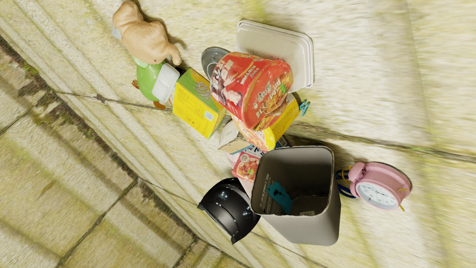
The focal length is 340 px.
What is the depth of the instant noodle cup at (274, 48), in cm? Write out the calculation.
Edges: (234, 49), (313, 49)
Physical size ≈ 16.2 cm
Size in pixels = 313 − 234 = 79 px
Distance from the camera = focal length × physical size ÷ size in pixels = 340 × 16.2 ÷ 79 = 69.7 cm
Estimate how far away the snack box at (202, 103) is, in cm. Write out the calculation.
Edges: (175, 84), (222, 120)
Physical size ≈ 18.3 cm
Size in pixels = √((222 − 175)² + (120 − 84)²) = 59 px
Distance from the camera = focal length × physical size ÷ size in pixels = 340 × 18.3 ÷ 59 = 105.5 cm
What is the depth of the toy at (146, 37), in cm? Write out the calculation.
Edges: (114, 14), (180, 64)
Physical size ≈ 22.6 cm
Size in pixels = √((180 − 114)² + (64 − 14)²) = 83 px
Distance from the camera = focal length × physical size ÷ size in pixels = 340 × 22.6 ÷ 83 = 92.6 cm
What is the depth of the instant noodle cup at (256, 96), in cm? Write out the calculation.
Edges: (210, 83), (292, 83)
Physical size ≈ 15.7 cm
Size in pixels = 292 − 210 = 82 px
Distance from the camera = focal length × physical size ÷ size in pixels = 340 × 15.7 ÷ 82 = 65.1 cm
